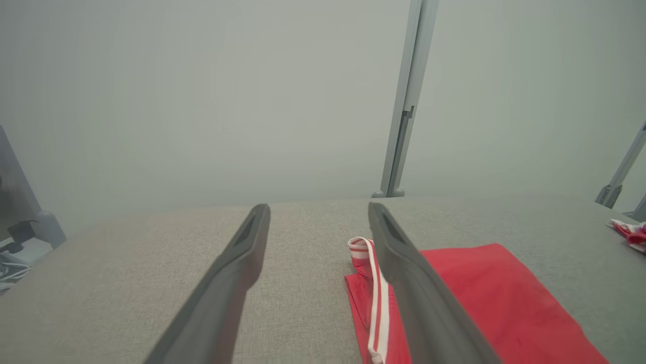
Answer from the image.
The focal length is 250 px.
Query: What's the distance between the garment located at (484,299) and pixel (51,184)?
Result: 93.5 centimeters
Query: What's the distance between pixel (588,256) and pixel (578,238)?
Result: 5.4 centimeters
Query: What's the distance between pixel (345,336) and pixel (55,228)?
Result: 84.5 centimeters
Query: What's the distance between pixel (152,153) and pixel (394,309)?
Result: 67.8 centimeters
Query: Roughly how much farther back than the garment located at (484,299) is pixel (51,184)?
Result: 36.6 centimeters
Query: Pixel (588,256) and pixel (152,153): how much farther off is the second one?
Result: 26.3 centimeters
